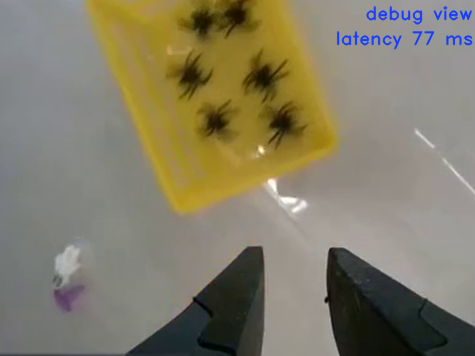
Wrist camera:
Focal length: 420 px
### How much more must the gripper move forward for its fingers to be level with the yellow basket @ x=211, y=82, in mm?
216

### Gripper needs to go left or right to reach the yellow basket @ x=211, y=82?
left

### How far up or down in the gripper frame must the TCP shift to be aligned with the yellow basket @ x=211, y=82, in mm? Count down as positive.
-31

